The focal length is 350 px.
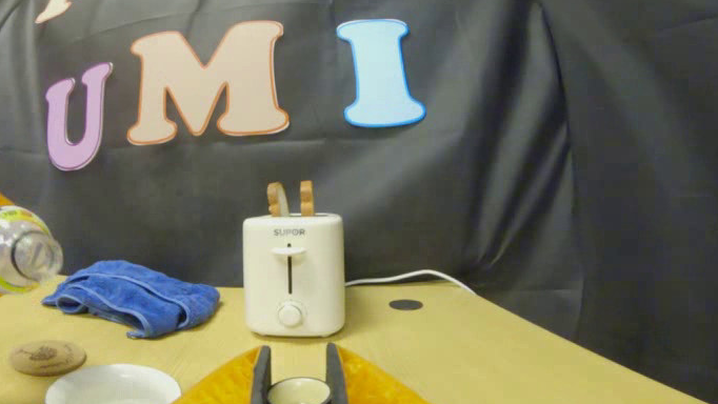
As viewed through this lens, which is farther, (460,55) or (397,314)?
(460,55)

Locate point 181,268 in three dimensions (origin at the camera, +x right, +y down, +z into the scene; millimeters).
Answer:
(-419, 182, 704)

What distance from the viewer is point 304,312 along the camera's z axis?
1.308 feet

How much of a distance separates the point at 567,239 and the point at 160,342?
0.923 metres

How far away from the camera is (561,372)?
26.3cm

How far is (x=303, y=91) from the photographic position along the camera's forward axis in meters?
0.716

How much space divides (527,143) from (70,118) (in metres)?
1.213

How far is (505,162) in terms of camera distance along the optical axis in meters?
0.743

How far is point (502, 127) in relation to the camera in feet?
2.441

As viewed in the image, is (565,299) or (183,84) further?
(565,299)

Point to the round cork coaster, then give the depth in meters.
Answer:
(46, 355), 0.209 meters

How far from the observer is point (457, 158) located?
2.389 feet

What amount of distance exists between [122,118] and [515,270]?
107.0cm

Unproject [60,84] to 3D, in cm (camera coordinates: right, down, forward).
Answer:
(-85.2, -41.6, 63.9)

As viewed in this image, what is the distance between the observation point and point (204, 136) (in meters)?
0.690

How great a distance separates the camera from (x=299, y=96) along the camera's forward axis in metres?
0.715

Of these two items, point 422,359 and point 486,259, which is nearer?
point 422,359

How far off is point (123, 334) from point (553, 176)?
0.955 m

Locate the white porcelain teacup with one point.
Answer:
[112,396]
